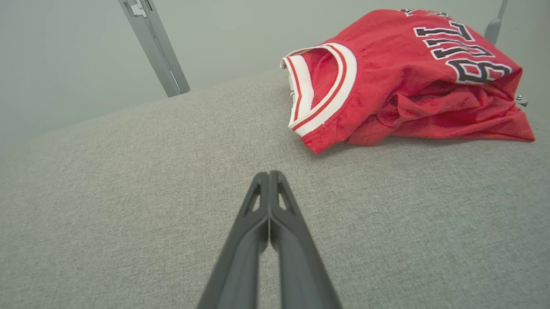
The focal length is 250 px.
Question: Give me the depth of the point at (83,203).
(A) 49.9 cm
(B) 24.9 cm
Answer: B

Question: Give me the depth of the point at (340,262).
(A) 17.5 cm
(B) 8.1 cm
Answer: A

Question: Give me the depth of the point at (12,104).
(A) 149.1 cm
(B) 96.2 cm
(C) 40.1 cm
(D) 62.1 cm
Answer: D

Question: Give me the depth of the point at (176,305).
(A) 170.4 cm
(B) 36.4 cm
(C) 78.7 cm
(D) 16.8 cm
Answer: D

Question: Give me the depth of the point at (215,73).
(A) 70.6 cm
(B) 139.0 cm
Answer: A

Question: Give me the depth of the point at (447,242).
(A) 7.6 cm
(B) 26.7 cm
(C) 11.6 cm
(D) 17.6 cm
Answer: D

